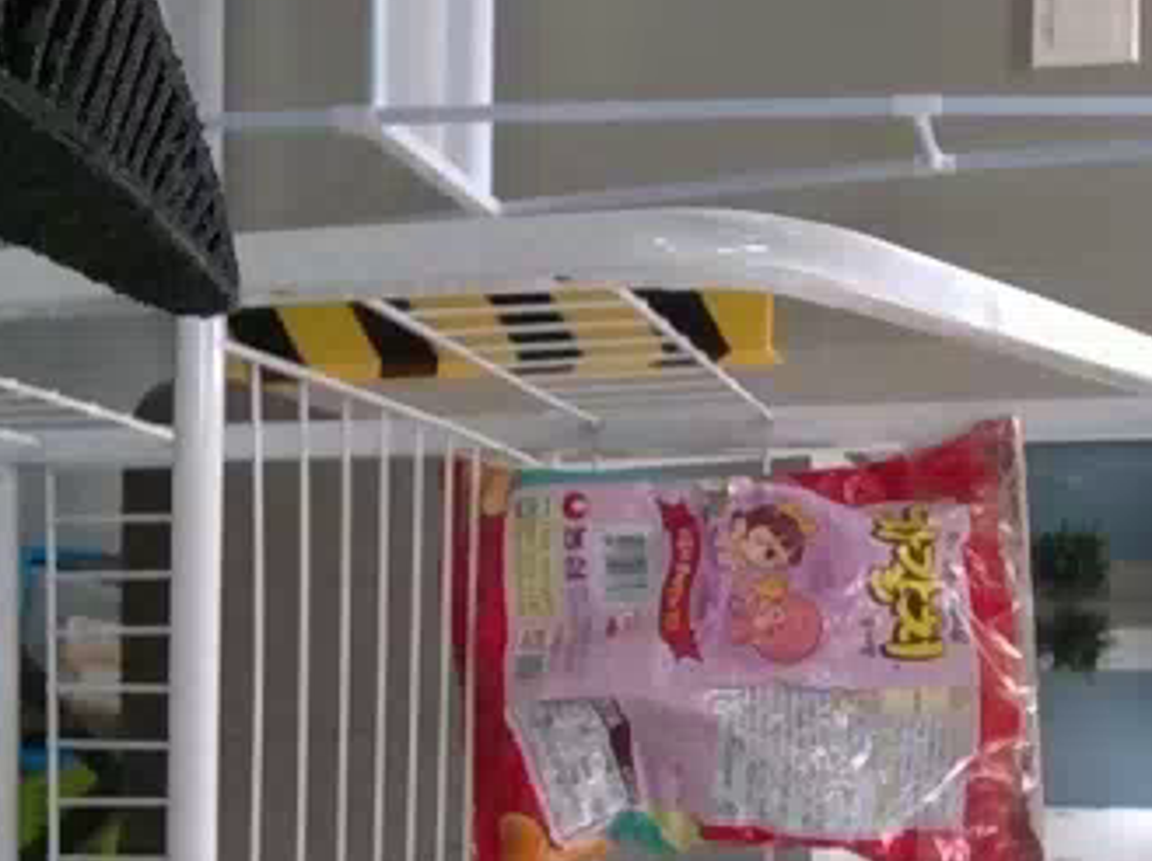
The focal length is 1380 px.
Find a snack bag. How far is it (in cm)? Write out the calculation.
Pixel: (730, 659)
Endpoints: (473, 689), (1035, 645)
Size in the image = √((1035 - 473)² + (689 - 645)²) = 564 px
Real size ≈ 21.3 cm
Depth = focal length × real size / size in the image = 1380 × 21.3 / 564 = 52.1 cm
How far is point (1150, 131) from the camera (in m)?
1.527
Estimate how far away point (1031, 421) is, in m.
0.557
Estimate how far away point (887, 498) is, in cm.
53.1
